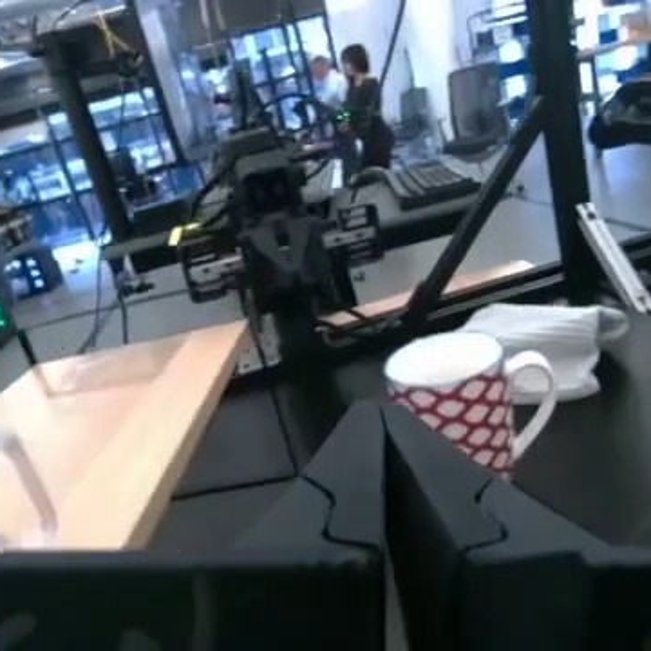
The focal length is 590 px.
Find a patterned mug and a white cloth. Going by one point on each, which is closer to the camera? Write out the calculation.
Patterned mug: pixel (452, 373), depth ≈ 38.5 cm
White cloth: pixel (565, 333), depth ≈ 52.6 cm
Depths: 38.5 < 52.6
Closer to the camera: patterned mug
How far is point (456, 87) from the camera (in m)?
4.768
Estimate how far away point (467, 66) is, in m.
4.710
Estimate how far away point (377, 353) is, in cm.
71.9
